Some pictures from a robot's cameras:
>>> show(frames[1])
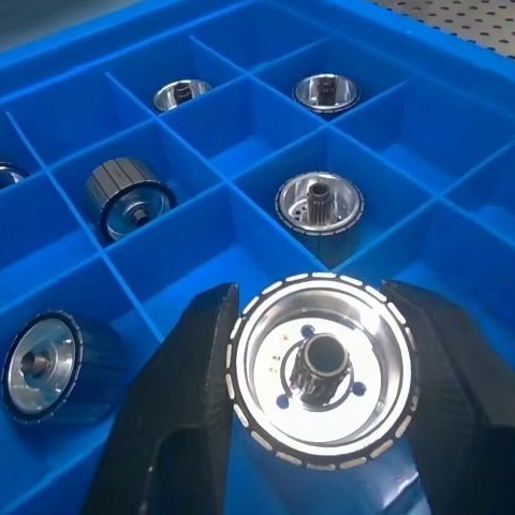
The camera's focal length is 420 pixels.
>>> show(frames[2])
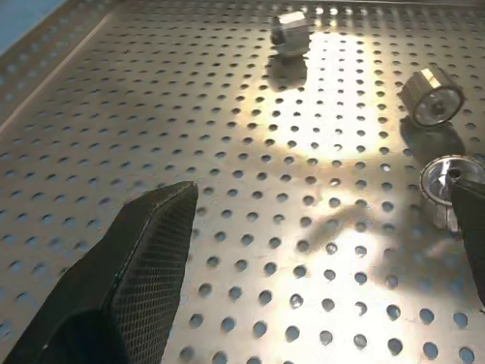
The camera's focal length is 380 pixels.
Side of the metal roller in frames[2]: right.
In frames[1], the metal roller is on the left.
